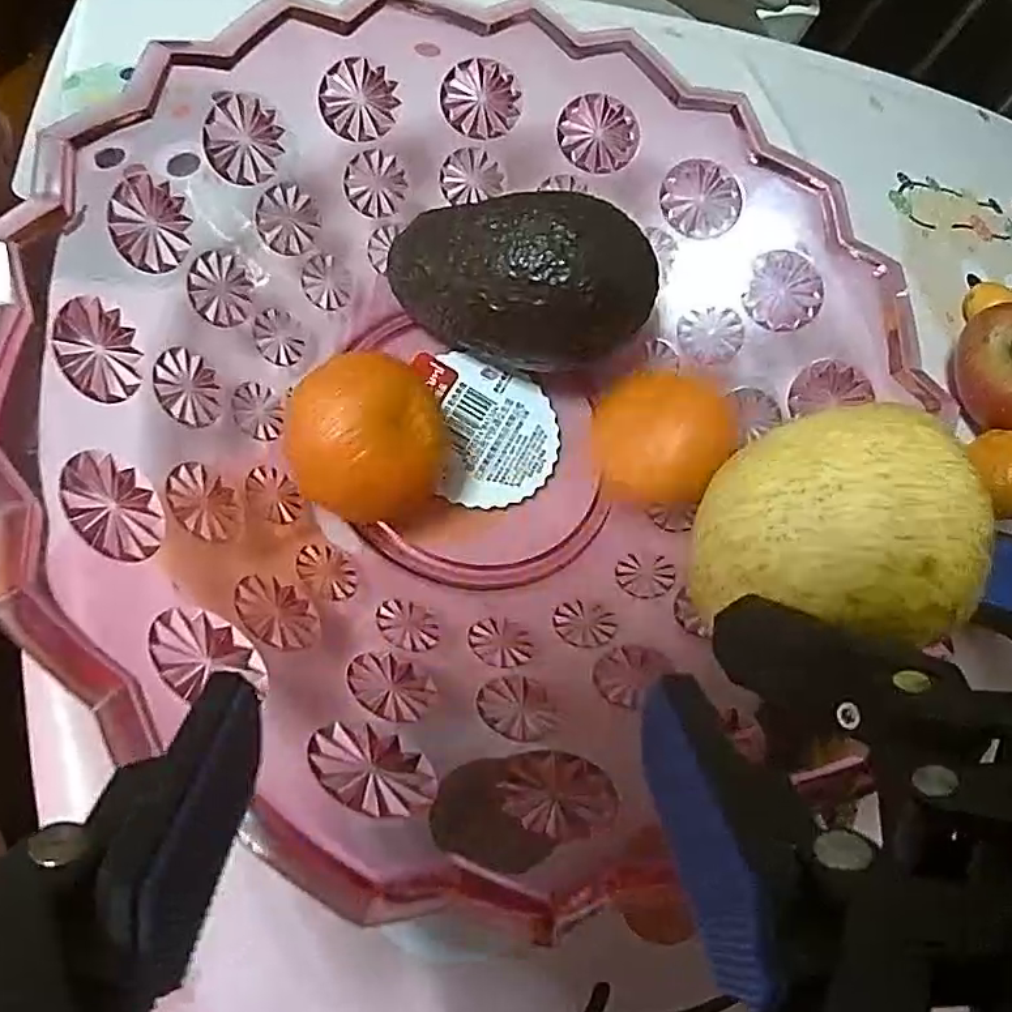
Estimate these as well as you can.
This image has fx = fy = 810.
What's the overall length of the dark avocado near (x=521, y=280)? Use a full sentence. The longest visible dimension of the dark avocado near (x=521, y=280) is 8.0 cm.
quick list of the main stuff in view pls avocado, orange citrus fruits, yellow speckled fruit, reddish apple, pink plate, gripper jaws
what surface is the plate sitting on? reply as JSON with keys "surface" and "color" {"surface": "table", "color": "white"}
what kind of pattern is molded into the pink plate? It has rings of round, starburst-like facets molded into it.
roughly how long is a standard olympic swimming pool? 50 meters
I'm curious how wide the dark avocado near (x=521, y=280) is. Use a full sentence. In reality, the dark avocado near (x=521, y=280) is 5.5 cm wide.
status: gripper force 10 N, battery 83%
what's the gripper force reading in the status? The gripper force is 10 N.
